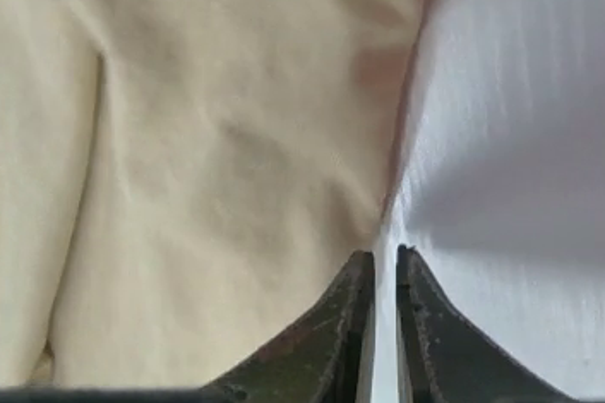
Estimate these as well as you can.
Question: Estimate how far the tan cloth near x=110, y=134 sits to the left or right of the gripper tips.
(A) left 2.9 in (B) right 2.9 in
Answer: (A) left 2.9 in

